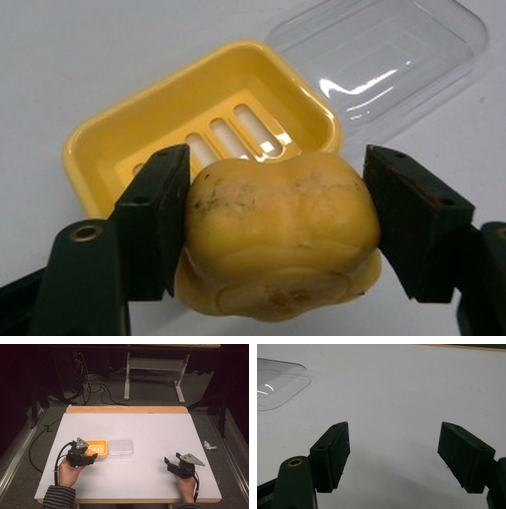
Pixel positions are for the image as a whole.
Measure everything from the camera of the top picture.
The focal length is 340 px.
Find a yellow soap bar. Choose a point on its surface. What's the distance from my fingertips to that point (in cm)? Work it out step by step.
Where the fingertips would meet: pixel (273, 169), depth ≈ 11.2 cm
Yellow soap bar: pixel (280, 230), depth ≈ 7.8 cm
Ahead = object depth - fingertip depth = 7.8 - 11.2 = -3.4 cm
Right of the fingertips ≈ -0.1 cm
Down from the fingertips ≈ 1.2 cm
Distance = √(ahead² + right² + down²) = √((-3.4)² + (-0.1)² + 1.2²) = 3.6 cm
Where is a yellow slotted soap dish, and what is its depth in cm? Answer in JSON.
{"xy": [94, 154], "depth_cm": 18.5}
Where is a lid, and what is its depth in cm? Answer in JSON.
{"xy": [382, 41], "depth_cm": 24.2}
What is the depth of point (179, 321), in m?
0.168
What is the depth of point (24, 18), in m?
0.269
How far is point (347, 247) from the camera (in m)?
0.078
